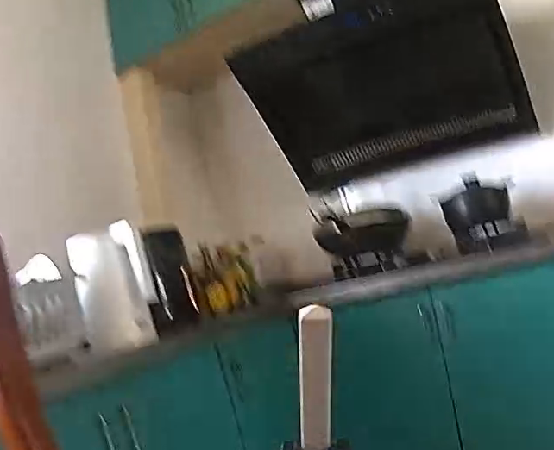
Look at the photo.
Of the two, the surface at (60, 396) and the surface at (344, 368), which is closest to the camera?

surface at (60, 396)

Estimate depth: the surface at (457, 197). Report lengths in feet.

5.1

Which of the two, the surface at (363, 279) or the surface at (255, 131), is further from the camera?

surface at (255, 131)

Please estimate how far the surface at (461, 263) lies from the surface at (255, 131). Report lengths in feet.

3.8

For this image, determine the depth of the surface at (461, 263). Report lengths in feet.

4.3

